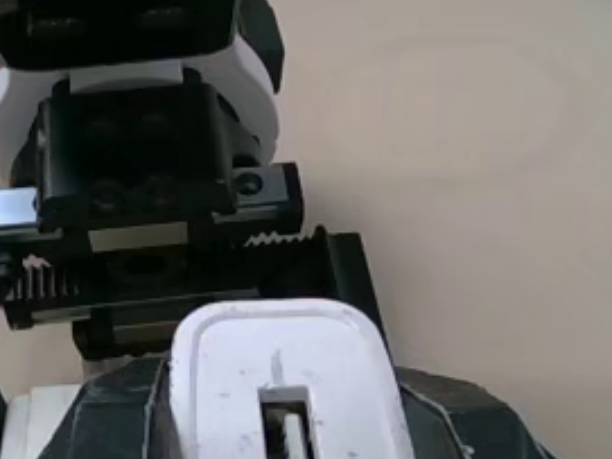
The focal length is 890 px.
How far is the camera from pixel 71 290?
0.18 metres

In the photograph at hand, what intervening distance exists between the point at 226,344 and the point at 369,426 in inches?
0.67

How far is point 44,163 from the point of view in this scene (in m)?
0.16

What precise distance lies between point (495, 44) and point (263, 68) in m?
0.24

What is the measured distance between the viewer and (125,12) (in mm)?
139

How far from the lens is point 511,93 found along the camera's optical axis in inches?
14.89

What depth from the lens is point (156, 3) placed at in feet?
0.45

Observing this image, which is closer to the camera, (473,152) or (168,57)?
(168,57)

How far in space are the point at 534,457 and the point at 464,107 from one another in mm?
300

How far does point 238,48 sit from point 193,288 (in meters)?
0.05

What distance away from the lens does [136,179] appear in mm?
163

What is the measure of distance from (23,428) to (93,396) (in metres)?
0.07

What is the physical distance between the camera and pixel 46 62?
15.8 cm

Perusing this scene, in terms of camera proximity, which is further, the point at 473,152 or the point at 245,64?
the point at 473,152

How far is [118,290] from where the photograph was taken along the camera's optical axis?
0.594 feet

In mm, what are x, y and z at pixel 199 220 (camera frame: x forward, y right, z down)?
(166, -20, -2)

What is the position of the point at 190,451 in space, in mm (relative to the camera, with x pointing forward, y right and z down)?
(78, -10, 20)

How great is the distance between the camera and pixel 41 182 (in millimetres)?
159

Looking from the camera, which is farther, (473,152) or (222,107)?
(473,152)

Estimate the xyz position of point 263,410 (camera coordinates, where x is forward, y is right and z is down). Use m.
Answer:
(0.085, -0.004, 0.017)

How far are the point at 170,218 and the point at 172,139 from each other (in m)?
0.02
